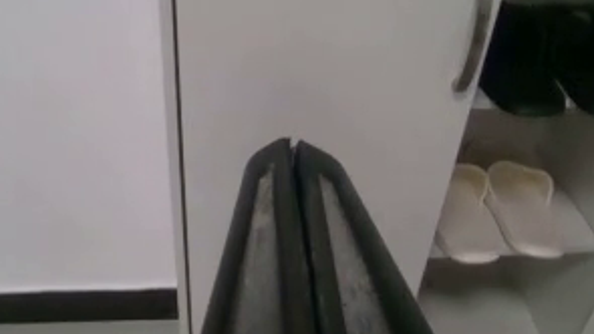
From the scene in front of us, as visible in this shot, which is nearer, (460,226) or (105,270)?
(460,226)

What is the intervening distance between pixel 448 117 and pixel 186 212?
0.272 metres

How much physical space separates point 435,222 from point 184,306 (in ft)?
0.975

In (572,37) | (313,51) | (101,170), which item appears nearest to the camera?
(313,51)

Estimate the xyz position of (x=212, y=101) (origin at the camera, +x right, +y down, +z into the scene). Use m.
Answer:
(-0.078, -0.058, 0.592)

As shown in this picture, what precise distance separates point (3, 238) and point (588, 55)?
0.900 m

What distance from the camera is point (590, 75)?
0.782 m

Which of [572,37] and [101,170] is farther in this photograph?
[101,170]

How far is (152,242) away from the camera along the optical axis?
3.615ft

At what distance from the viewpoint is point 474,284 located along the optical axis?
1.145 meters

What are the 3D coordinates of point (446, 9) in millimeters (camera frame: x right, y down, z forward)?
(124, -133, 577)

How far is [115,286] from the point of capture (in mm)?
1153

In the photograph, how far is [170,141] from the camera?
608mm

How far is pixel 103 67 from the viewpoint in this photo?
897 mm

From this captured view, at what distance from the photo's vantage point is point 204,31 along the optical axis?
1.803 ft

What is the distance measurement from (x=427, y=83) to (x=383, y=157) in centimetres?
8.8

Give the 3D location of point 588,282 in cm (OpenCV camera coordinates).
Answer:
(39.6, 16.0, 93.4)

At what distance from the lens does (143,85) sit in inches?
36.28

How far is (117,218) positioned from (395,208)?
52.9 cm

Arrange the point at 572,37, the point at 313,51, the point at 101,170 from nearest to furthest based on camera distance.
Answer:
the point at 313,51, the point at 572,37, the point at 101,170

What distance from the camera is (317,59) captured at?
1.918 ft

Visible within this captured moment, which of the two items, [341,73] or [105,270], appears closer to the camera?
[341,73]

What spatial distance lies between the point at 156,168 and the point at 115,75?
161 millimetres
